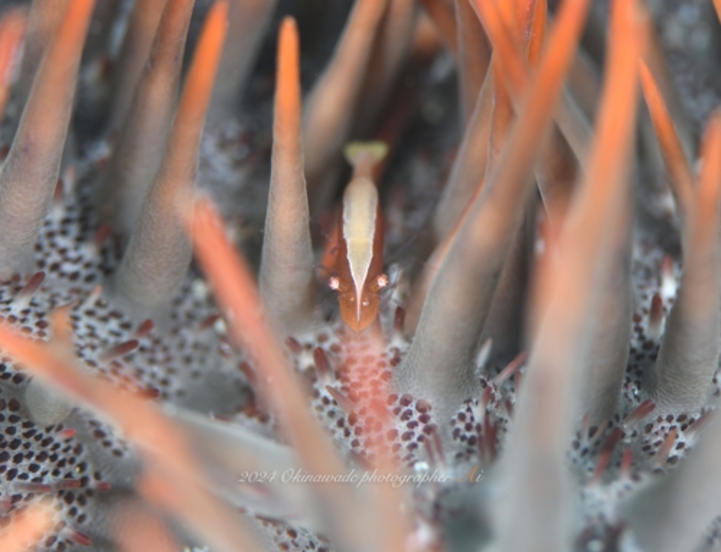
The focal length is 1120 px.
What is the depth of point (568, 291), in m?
0.054
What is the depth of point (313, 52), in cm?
9.0
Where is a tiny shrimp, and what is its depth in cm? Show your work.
Pixel: (361, 241)
Edges: (356, 330), (364, 143)
Size in pixels = sqrt((364 - 356)^2 + (330 - 143)^2) = 187 px
Real size: about 1.5 cm
Distance = focal length * real size / size in pixels = 1120 * 1.5 / 187 = 9.0 cm
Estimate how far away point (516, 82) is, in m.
0.062
